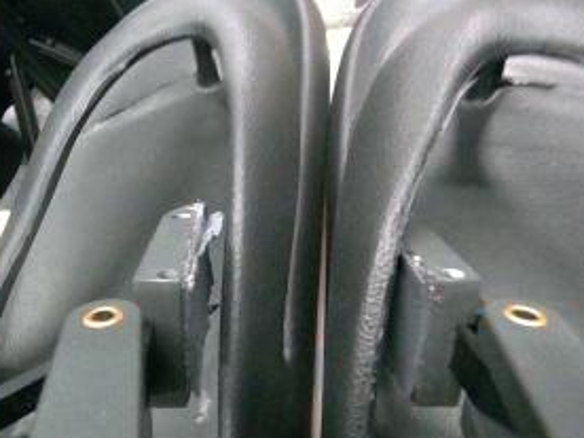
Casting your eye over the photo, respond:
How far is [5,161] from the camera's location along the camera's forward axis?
1370 millimetres

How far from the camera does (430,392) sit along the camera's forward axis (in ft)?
0.27

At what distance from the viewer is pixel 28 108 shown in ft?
4.70

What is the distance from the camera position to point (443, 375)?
0.08 meters

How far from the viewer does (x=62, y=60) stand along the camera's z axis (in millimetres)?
1493

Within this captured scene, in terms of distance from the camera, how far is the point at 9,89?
4.731 feet

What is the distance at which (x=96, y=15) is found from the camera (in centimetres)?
135.7
